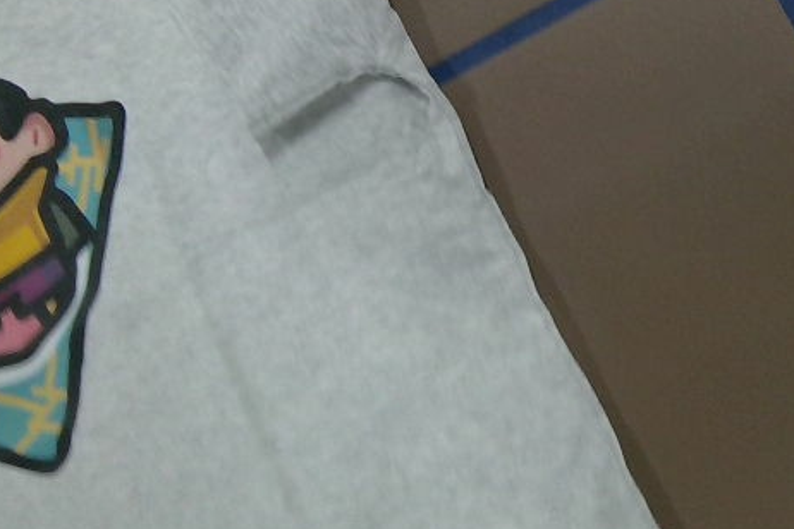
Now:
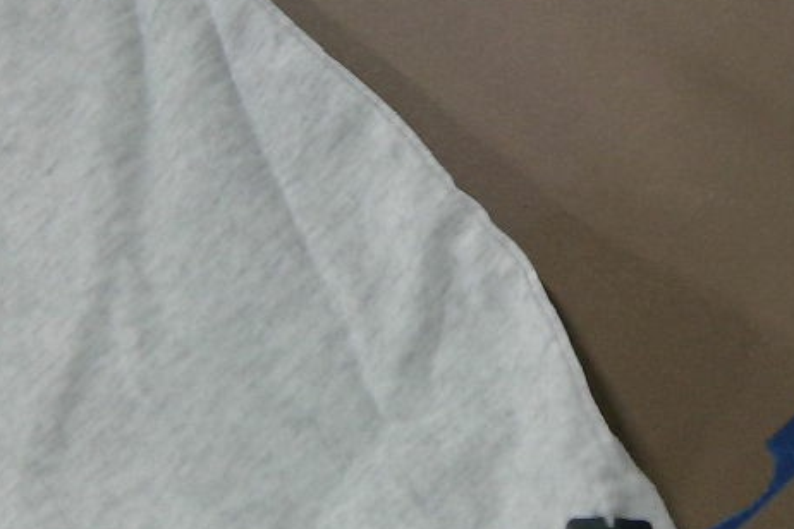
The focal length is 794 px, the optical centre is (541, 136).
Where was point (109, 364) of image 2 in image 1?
out of view
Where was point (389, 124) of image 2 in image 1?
out of view
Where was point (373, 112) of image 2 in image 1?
out of view
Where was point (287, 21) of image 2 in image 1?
out of view
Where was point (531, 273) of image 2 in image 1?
out of view
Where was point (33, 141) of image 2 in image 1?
out of view
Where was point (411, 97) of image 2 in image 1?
out of view
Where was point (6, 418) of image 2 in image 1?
out of view
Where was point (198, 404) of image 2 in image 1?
out of view
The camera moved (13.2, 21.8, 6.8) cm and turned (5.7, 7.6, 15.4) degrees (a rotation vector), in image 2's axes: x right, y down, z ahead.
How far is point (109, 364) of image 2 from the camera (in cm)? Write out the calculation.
Match in image 1: out of view, so can't triangulate
Depth by eye ≈ 21.3 cm
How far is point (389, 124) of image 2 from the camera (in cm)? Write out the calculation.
Match in image 1: out of view, so can't triangulate
Depth by eye ≈ 21.0 cm
